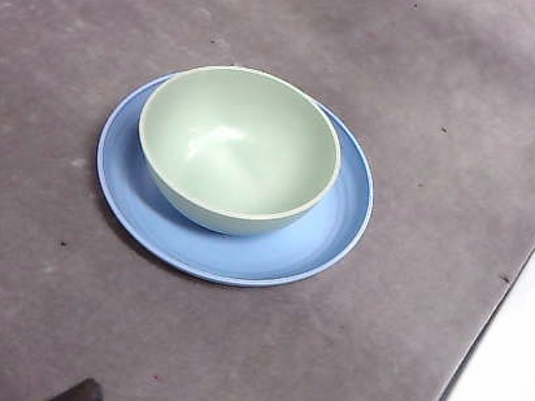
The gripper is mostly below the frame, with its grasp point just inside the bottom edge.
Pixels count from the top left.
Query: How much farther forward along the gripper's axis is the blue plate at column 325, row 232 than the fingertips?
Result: 31.6 centimeters
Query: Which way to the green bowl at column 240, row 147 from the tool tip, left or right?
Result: left
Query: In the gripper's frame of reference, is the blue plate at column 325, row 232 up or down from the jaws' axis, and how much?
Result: down: 7.1 centimeters
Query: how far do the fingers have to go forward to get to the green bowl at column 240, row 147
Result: 36.1 centimeters
